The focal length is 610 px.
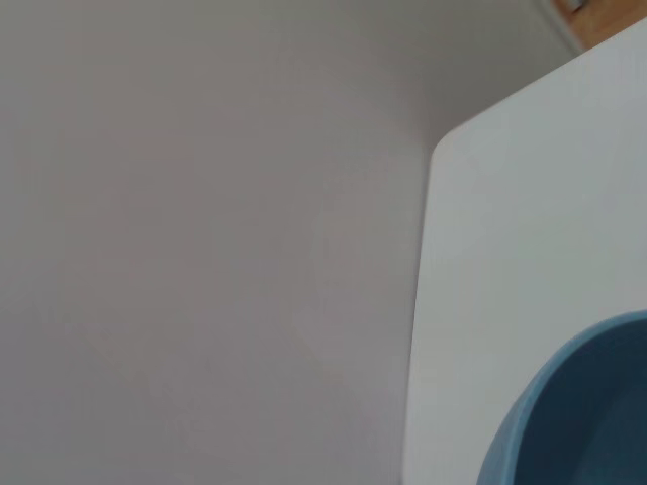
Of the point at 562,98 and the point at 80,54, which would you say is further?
the point at 562,98

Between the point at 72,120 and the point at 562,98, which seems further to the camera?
the point at 562,98

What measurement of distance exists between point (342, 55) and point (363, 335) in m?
0.30

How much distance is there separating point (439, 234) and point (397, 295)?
8.5 centimetres

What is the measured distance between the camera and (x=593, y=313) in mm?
422

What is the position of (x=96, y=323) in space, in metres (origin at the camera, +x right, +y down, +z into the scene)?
(-0.124, 0.044, 0.348)

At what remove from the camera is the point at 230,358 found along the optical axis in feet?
1.32

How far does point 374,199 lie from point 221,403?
268 mm

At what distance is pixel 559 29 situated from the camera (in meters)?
1.37

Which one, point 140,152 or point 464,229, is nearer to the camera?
point 140,152

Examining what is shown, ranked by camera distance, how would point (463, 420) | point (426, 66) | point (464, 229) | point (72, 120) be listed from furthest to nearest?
1. point (426, 66)
2. point (464, 229)
3. point (463, 420)
4. point (72, 120)

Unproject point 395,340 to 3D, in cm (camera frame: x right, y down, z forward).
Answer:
(6.8, 8.2, 53.0)

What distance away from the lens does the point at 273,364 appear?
0.43 metres

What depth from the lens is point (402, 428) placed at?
494mm

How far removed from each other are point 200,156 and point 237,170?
32 mm

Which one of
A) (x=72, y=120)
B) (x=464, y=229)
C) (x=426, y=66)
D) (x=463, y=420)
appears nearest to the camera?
(x=72, y=120)

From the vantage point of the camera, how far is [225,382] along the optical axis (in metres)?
0.39

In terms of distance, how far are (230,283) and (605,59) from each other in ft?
1.31

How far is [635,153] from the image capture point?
18.65 inches

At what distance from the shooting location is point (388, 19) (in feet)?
2.43

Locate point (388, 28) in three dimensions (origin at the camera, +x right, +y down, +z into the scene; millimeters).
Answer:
(85, -256, 732)

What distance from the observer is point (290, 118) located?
1.758 feet

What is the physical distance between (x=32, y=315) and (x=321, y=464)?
214mm
